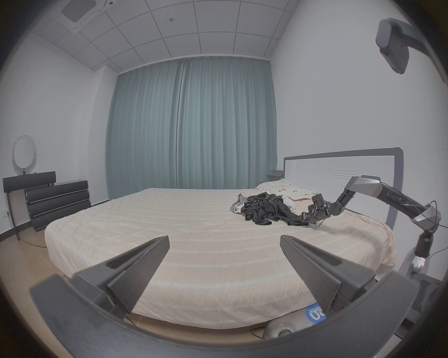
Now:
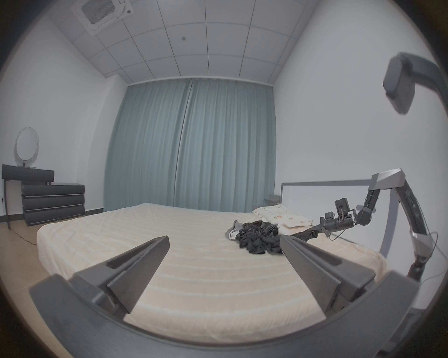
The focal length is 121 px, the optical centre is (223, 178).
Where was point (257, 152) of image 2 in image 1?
[257, 128]
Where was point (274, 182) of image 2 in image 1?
[276, 157]
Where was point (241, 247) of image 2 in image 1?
[247, 219]
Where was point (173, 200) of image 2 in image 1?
[176, 182]
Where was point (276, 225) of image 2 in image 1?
[280, 196]
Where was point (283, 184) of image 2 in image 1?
[285, 159]
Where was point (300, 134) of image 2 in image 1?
[300, 106]
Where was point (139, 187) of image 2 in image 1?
[142, 174]
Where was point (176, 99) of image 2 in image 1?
[170, 82]
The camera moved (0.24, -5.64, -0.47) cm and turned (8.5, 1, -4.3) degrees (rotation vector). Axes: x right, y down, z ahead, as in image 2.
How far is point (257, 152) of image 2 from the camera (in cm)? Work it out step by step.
Same point in image 1: (257, 128)
Lens distortion: small
Without the rotation = (257, 128) rotated by (-8.5, -1, 4.3) degrees = (256, 151)
Disparity in x = 256 - 257 = -1 px, too small to triangulate
Depth by eye ≈ 204.3 cm
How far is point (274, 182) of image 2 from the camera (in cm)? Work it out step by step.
Same point in image 1: (276, 157)
Lens distortion: small
Without the rotation = (276, 157) rotated by (-8.5, -1, 4.3) degrees = (274, 179)
Disparity in y = 179 - 182 = -3 px, too small to triangulate
Depth by eye ≈ 203.8 cm
